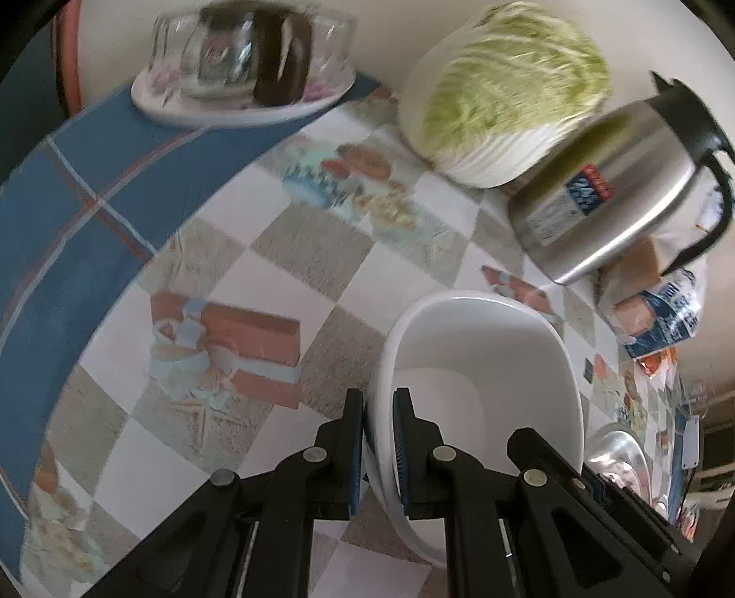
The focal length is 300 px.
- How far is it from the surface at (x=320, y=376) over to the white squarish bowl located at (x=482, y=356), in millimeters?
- 90 mm.
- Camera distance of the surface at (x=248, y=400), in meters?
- 0.140 m.
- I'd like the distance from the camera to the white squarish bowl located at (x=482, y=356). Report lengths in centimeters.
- 15.1 cm.
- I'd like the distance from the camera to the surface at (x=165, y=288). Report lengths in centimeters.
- 14.7 cm.
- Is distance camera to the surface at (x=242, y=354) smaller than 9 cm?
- No.
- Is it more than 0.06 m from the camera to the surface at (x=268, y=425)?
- Yes.
